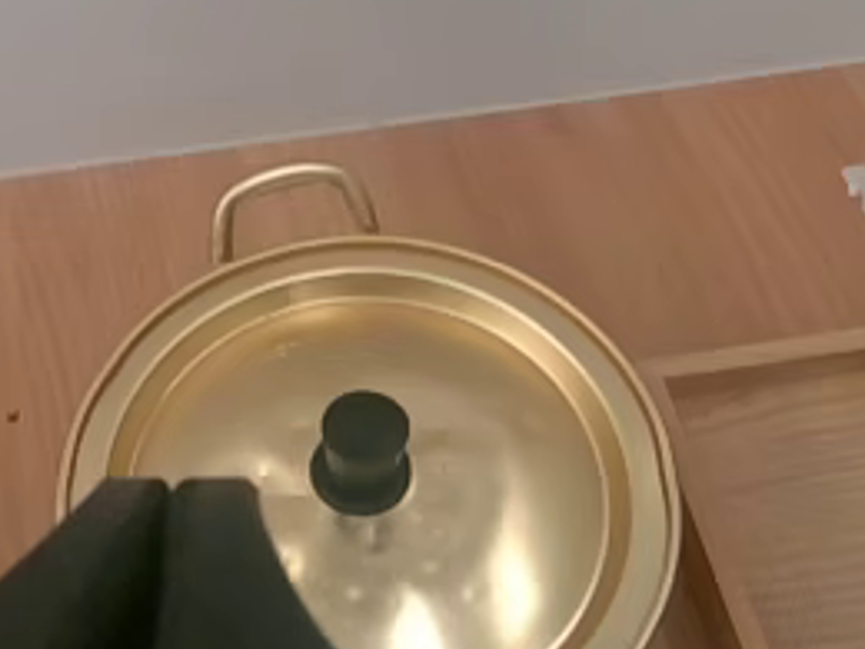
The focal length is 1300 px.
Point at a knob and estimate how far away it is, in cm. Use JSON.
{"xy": [364, 454], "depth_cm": 33.3}
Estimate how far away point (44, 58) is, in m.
0.493
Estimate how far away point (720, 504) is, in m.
0.423
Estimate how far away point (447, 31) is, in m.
0.519
